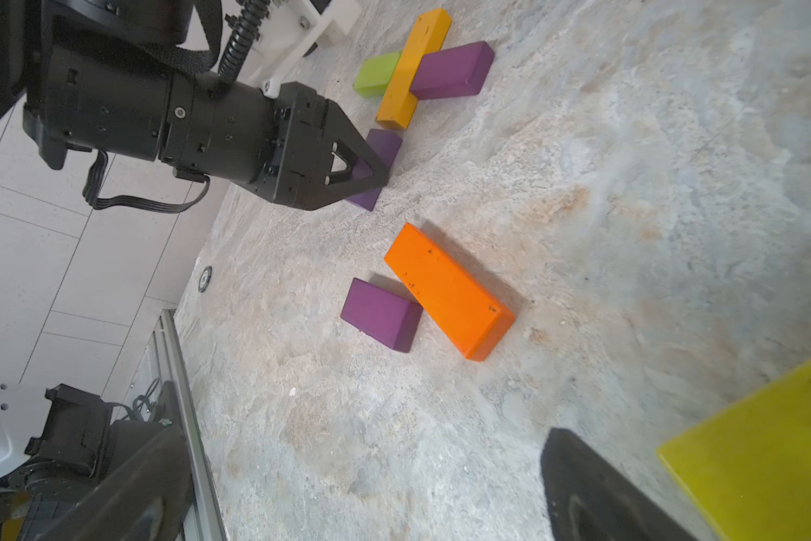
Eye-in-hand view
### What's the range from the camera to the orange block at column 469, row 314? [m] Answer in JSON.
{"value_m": 0.184}

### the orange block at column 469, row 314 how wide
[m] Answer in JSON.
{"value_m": 0.030}

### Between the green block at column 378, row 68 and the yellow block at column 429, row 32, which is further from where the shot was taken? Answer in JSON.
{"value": "green block"}

